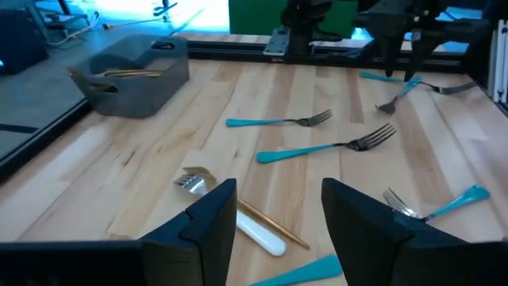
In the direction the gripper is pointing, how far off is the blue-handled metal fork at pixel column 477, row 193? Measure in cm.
16.9 centimetres

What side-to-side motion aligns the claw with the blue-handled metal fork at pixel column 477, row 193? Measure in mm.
251 millimetres to the right

